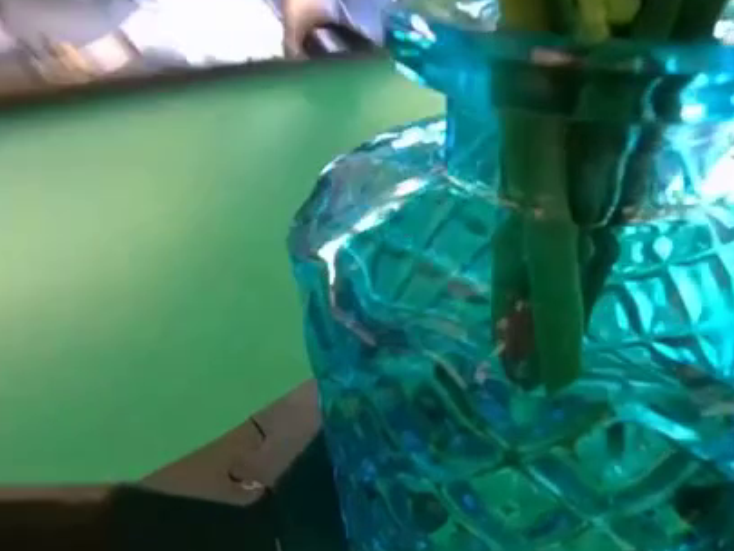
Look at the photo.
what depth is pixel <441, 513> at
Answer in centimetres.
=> About 6.6 centimetres
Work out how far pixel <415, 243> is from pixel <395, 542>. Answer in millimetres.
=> About 37 millimetres
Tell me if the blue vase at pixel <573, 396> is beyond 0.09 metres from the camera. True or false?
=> False
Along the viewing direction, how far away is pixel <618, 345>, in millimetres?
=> About 55 millimetres
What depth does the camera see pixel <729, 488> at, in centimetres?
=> About 5.6 centimetres
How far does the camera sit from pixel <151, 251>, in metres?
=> About 0.319 metres
